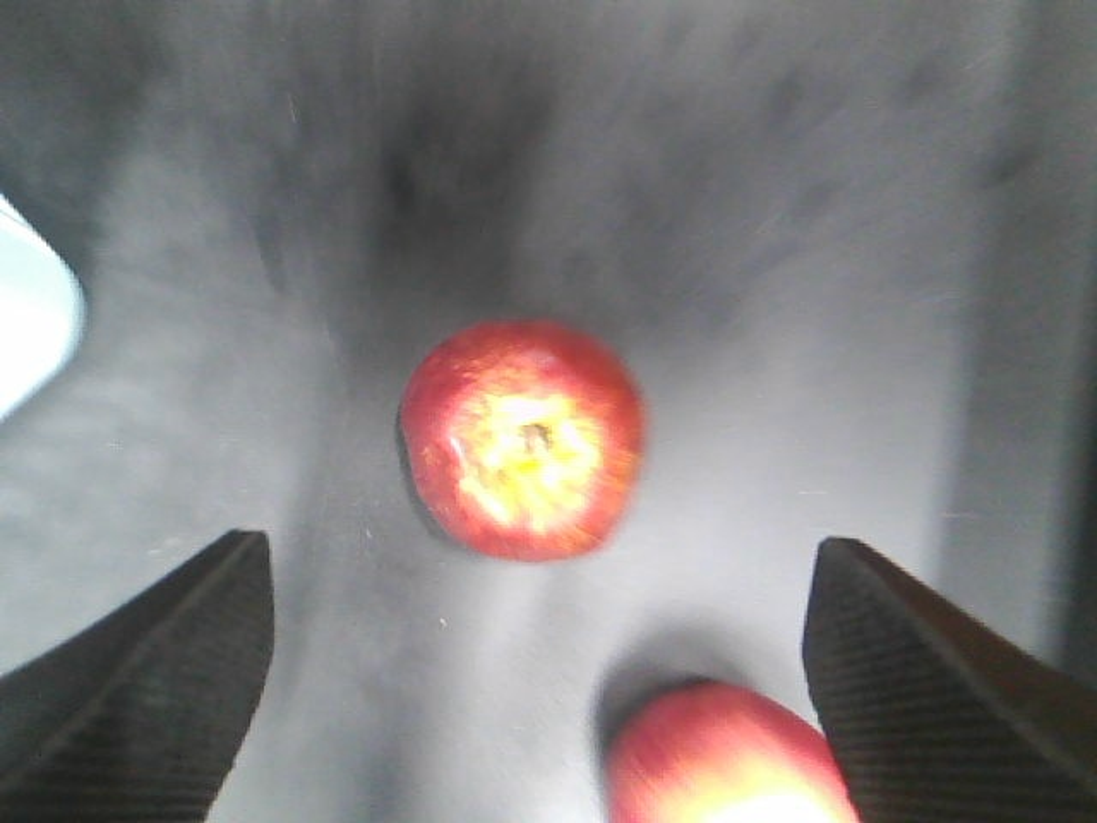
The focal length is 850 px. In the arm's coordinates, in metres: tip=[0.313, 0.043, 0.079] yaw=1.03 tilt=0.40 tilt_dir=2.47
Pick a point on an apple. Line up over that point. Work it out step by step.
Apple: pixel (523, 439)
Where the gripper would land: (524, 508)
Offset right in the picture ≈ 0.000 m
Offset up in the picture ≈ 0.017 m
Picture right, in the arm's axes = (cos(yaw), sin(yaw)) = (cos(1.03), sin(1.03)) = (0.515, 0.857)
Picture up, in the arm's axes = (-sin(yaw), cos(yaw)) = (-0.857, 0.515)
Move = offset right × picture right + offset up × picture up = 0.000 × (0.515, 0.857) + 0.017 × (-0.857, 0.515) = (-0.015, 0.009) m
Goal = tip + move = (0.313, 0.043) + (-0.015, 0.009) = (0.298, 0.052) m
Length of the move = √((-0.015)² + 0.009²) = 0.017 m
Lined up already (within 0.02 m)? 0.017 < 0.02, so yes
